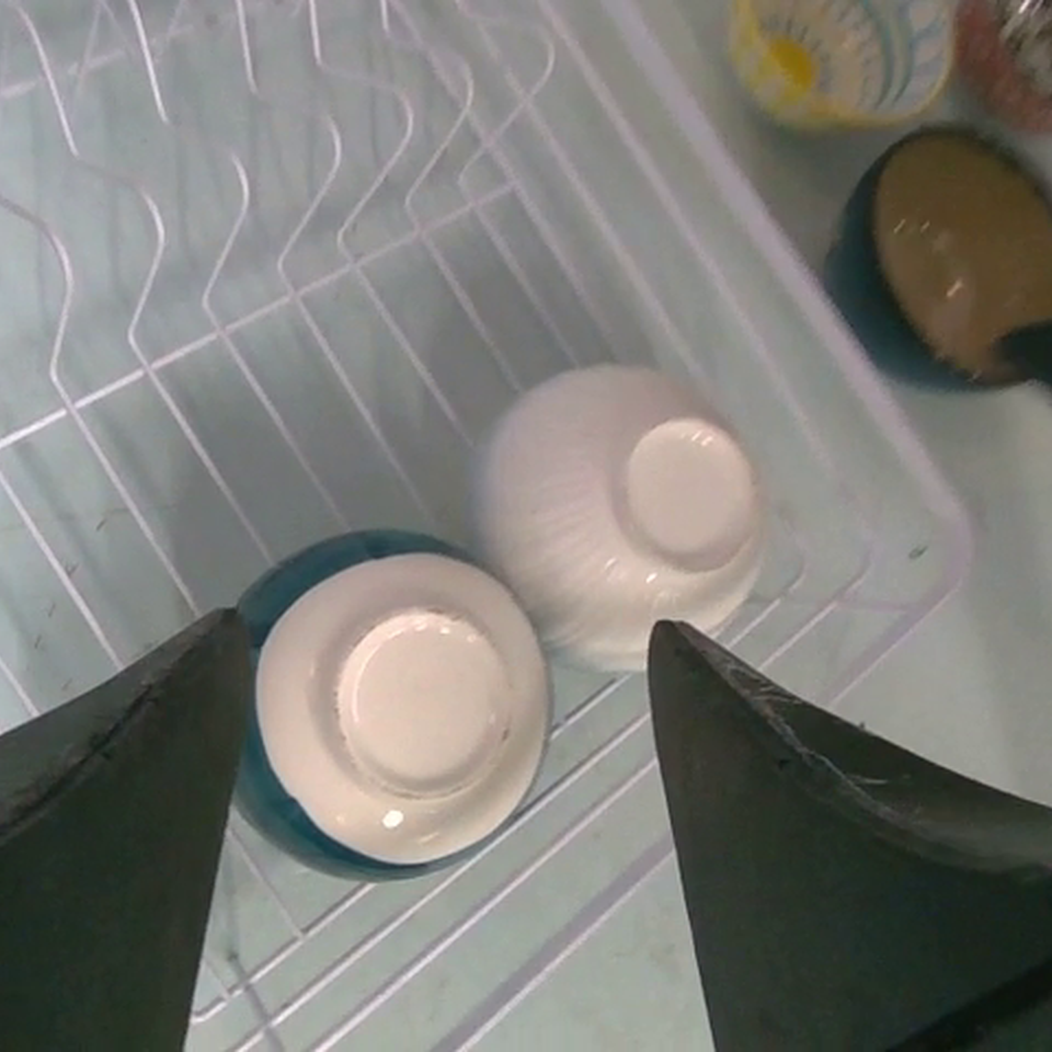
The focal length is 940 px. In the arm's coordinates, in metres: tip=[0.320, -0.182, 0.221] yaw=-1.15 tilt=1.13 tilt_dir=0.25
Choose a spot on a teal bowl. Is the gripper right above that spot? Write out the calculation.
Teal bowl: pixel (393, 702)
Going straight down, the gripper lands at: (293, 685)
Error right in the image ≈ 0.028 m
Error up in the image ≈ -0.005 m
Image right, in the arm's axes = (cos(yaw), sin(yaw)) = (cos(-1.15), sin(-1.15)) = (0.408, -0.913)
Image up, in the arm's axes = (-sin(yaw), cos(yaw)) = (0.913, 0.408)
Move = error right × image right + error up × image up = 0.028 × (0.408, -0.913) + (-0.005) × (0.913, 0.408) = (0.007, -0.028) m
New position = tip + move = (0.320, -0.182) + (0.007, -0.028) = (0.327, -0.210) m
Distance to move = √(0.007² + (-0.028)²) = 0.029 m
Lined up (within 0.02 m)? 0.029 ≥ 0.02, so no
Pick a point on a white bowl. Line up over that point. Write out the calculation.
White bowl: pixel (625, 509)
Going straight down, the gripper lands at: (293, 685)
Error right in the image ≈ 0.105 m
Error up in the image ≈ 0.057 m
Image right, in the arm's axes = (cos(yaw), sin(yaw)) = (cos(-1.15), sin(-1.15)) = (0.408, -0.913)
Image up, in the arm's axes = (-sin(yaw), cos(yaw)) = (0.913, 0.408)
Move = error right × image right + error up × image up = 0.105 × (0.408, -0.913) + 0.057 × (0.913, 0.408) = (0.095, -0.073) m
New position = tip + move = (0.320, -0.182) + (0.095, -0.073) = (0.415, -0.255) m
Distance to move = √(0.095² + (-0.073)²) = 0.120 m
Lined up to begin with (within 0.02 m)? 0.120 ≥ 0.02, so no
